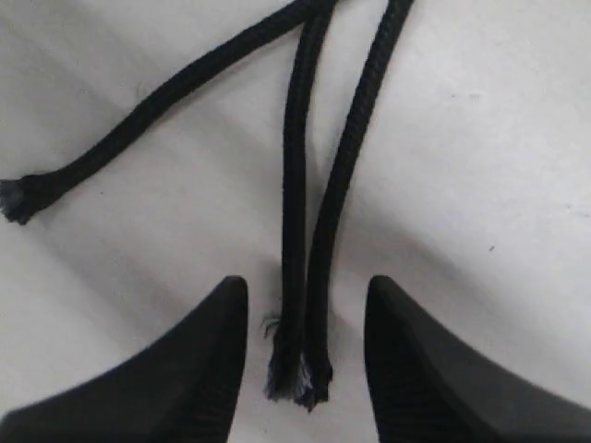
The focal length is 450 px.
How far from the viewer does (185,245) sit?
0.536 feet

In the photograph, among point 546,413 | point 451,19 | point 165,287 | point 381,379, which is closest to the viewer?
point 546,413

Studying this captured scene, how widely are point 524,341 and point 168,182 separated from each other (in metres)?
0.130

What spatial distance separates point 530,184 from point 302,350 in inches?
3.56

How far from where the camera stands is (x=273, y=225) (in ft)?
0.513

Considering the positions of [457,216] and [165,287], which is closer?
[457,216]

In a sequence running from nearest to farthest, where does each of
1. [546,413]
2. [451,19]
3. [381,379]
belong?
[546,413], [381,379], [451,19]

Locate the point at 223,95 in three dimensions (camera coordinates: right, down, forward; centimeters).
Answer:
(-2.4, -3.6, 15.3)

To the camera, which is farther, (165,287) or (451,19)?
(165,287)

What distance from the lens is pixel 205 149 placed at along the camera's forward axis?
15.7 cm

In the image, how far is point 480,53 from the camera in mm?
137

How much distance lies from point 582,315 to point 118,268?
157 mm

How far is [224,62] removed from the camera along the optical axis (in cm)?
14.8

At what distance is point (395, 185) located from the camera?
147mm

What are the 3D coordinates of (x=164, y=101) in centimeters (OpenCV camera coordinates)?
(-4.4, -3.4, 15.4)

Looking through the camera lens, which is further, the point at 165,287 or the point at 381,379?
the point at 165,287

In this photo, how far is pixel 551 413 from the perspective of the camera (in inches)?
2.32

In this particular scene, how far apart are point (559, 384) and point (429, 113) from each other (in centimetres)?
9.6

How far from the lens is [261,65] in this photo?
15.0 cm

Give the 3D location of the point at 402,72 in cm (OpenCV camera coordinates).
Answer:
(3.3, -4.1, 14.2)

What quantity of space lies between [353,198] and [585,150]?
0.070 meters

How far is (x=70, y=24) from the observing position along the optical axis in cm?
16.0

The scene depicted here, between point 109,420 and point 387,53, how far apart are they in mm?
122
